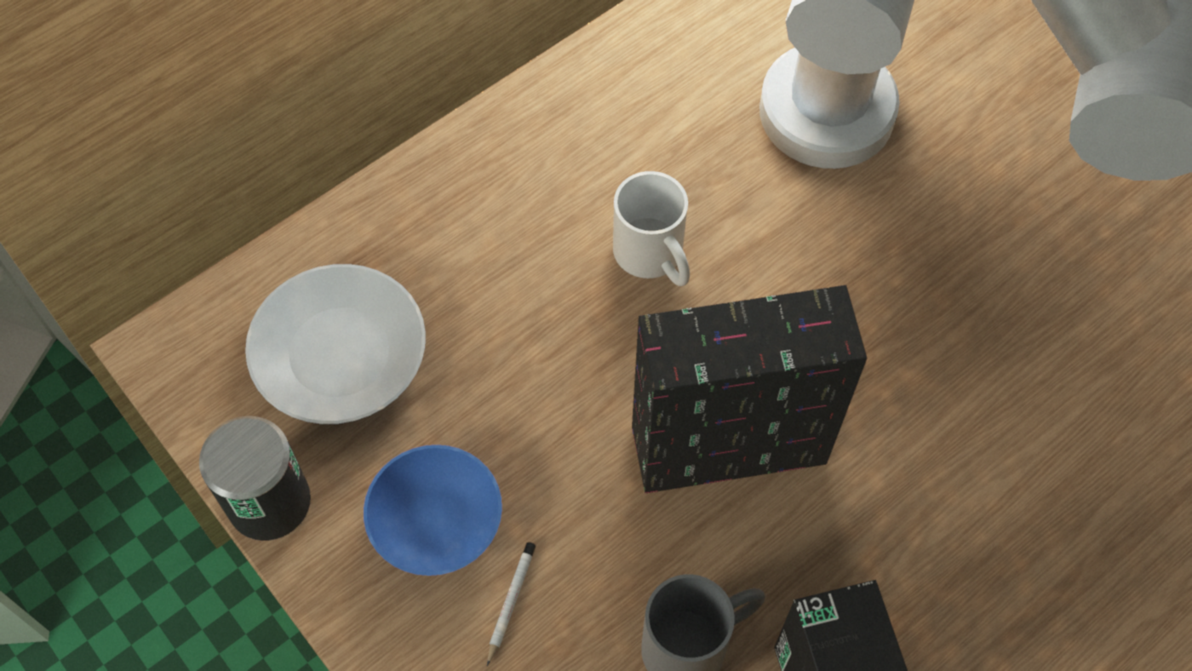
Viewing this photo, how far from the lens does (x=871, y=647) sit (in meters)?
1.087

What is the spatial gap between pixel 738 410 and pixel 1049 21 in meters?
0.380

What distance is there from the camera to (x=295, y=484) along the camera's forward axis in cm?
122.1

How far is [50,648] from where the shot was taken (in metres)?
2.087

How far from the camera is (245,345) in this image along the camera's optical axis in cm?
135.8

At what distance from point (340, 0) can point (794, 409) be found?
629 millimetres

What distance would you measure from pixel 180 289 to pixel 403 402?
250mm

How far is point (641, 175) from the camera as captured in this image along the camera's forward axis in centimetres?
134.9

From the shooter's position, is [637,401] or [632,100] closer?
[637,401]

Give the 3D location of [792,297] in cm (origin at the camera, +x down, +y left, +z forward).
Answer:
(-3.0, -15.4, 113.5)

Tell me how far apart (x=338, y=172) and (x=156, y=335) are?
36.7 cm

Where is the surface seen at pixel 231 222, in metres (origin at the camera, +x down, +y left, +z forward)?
(-0.124, 0.400, 1.587)

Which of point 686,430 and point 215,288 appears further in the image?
point 215,288

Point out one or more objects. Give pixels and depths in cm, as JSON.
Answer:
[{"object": "can", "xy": [255, 478], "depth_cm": 118.0}, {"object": "box", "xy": [743, 387], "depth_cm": 112.0}]

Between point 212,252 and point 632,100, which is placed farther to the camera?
point 212,252

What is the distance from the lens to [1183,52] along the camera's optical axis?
105.8 cm

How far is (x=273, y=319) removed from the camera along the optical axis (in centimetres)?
135.3

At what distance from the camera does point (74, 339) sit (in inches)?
61.09
